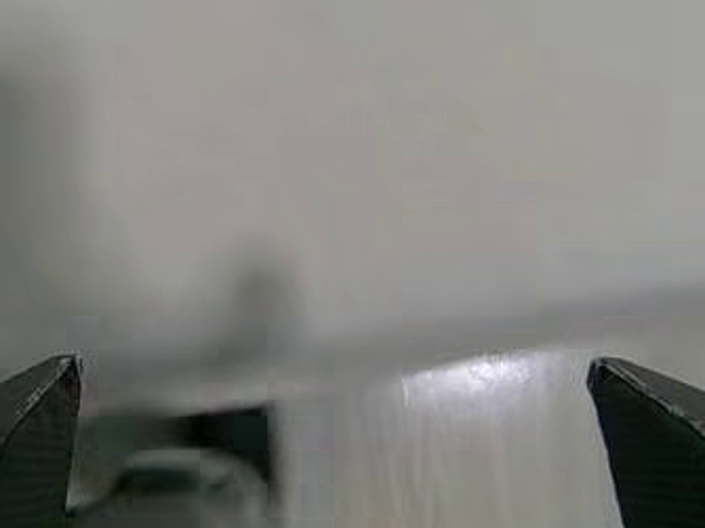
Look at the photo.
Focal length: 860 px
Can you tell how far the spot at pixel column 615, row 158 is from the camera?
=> 24.4 centimeters
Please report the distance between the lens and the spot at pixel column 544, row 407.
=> 72.8 centimeters
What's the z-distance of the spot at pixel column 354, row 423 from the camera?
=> 73.7 centimeters
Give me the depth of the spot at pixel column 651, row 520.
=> 9.9 centimeters
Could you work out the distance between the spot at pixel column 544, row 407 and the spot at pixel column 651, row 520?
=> 64.8 centimeters
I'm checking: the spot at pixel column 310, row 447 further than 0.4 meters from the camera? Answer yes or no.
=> Yes
